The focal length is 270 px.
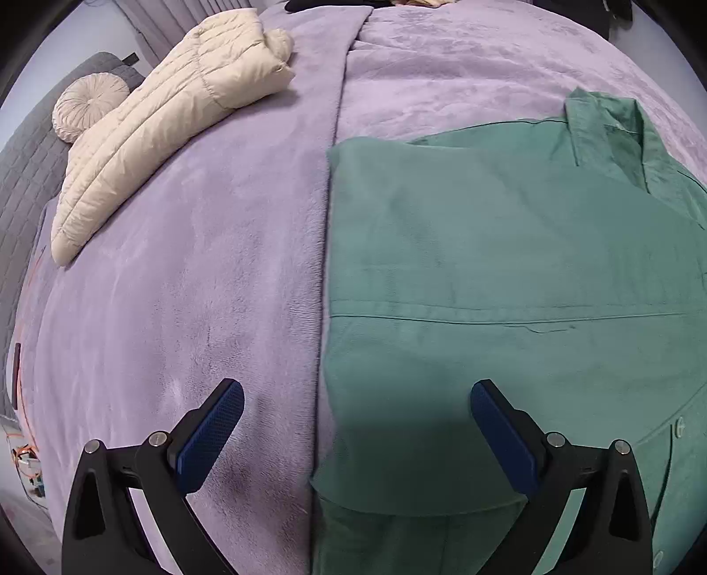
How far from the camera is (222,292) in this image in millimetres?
153

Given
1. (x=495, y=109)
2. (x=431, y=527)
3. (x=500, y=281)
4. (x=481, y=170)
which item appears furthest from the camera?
(x=495, y=109)

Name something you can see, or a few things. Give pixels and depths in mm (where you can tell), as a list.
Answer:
- round cushion (88, 104)
- lilac blanket (198, 287): 156 mm
- green button-up shirt (508, 247): 130 mm
- grey headboard (27, 178)
- cream puffer jacket (155, 141): 177 mm

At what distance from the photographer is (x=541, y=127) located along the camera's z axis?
0.149 m

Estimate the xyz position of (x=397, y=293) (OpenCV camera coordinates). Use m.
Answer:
(0.020, -0.005, 0.131)

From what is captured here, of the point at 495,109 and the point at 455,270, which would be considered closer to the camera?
the point at 455,270

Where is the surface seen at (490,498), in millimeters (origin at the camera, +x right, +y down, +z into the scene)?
(62, 90, 90)

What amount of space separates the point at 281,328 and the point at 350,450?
72mm

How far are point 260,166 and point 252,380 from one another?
0.500 ft

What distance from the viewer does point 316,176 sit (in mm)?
173

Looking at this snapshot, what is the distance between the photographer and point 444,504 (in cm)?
9.4

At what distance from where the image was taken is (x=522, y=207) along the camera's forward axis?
134mm

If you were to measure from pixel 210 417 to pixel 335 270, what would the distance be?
9.1cm

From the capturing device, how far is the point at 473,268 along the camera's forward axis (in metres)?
0.130

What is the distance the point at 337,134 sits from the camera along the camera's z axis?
0.657 feet

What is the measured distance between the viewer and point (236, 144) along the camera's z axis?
190 millimetres

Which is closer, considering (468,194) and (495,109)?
(468,194)

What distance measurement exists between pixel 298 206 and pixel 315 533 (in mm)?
193
